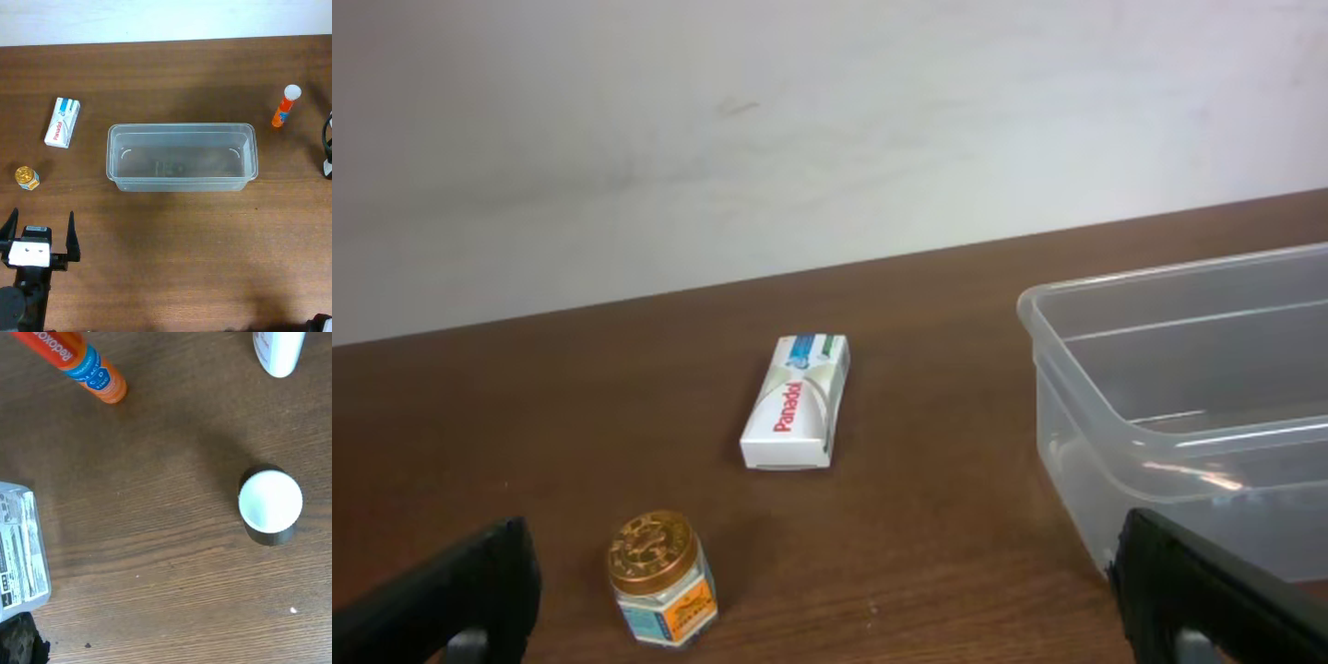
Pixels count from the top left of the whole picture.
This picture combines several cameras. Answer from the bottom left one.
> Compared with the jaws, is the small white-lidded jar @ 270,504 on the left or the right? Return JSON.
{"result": "right"}
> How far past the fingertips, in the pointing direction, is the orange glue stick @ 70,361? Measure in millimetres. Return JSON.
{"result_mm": 160}
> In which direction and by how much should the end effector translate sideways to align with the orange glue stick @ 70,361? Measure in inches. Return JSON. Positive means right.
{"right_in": -3.2}
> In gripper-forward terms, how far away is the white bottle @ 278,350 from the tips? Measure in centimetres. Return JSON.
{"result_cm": 17.1}
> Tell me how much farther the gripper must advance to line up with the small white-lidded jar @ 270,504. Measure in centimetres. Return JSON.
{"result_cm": 6.9}
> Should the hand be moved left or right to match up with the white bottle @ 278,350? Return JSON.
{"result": "right"}
